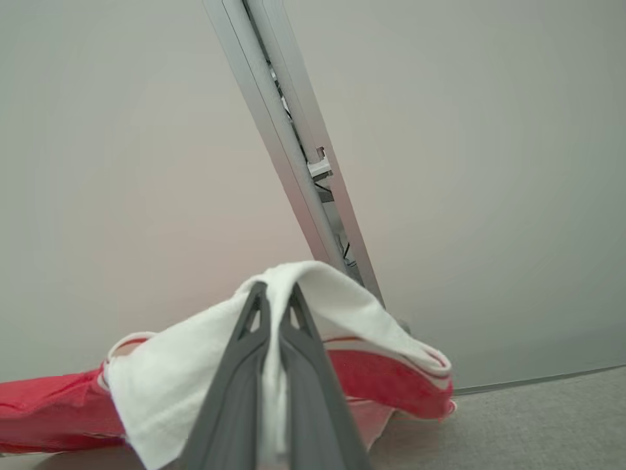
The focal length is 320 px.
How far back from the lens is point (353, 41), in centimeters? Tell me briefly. Point (353, 41) is at a depth of 32 centimeters.
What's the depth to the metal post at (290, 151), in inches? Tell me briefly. The distance from the camera to the metal post at (290, 151) is 15 inches.
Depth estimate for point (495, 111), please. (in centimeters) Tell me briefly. In this image, the depth of point (495, 111) is roughly 34 centimeters.
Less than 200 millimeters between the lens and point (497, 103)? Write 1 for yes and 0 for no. 0
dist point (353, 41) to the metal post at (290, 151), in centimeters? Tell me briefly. Measured point to point, point (353, 41) and the metal post at (290, 151) are 13 centimeters apart.
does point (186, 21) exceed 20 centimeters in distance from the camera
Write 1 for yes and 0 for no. 1
